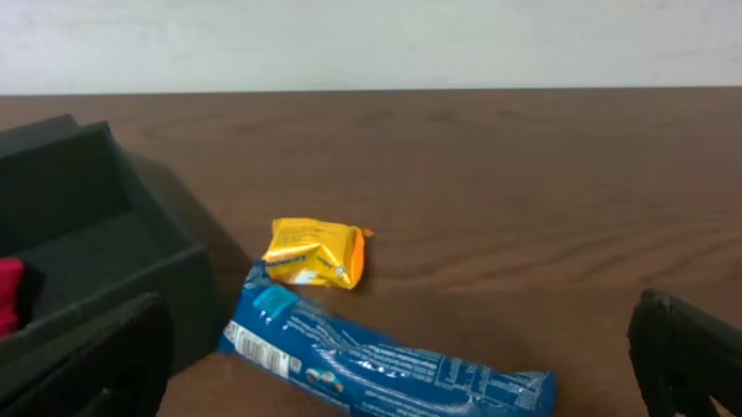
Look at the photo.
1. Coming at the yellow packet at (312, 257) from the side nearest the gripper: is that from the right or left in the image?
Right
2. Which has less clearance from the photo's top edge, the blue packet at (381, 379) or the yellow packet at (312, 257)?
The yellow packet
